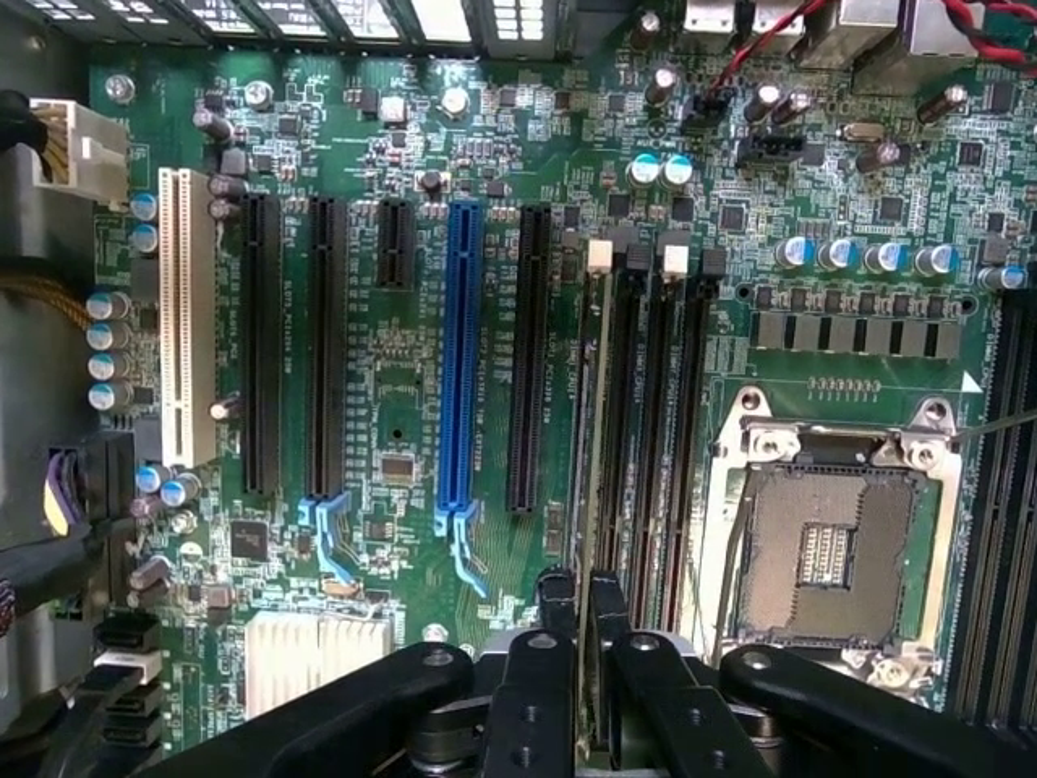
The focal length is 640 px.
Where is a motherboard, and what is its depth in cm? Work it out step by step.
Location: (524, 316)
Edge pixels: (91, 400), (993, 366)
Span in the image = sqrt((993 - 91)^2 + (400 - 366)^2) = 903 px
Physical span: about 27.0 cm
Distance = focal length * physical span / span in the image = 640 * 27.0 / 903 = 19.1 cm
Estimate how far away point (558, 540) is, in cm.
20.0
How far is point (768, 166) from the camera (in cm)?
18.4
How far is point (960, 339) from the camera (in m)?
0.187
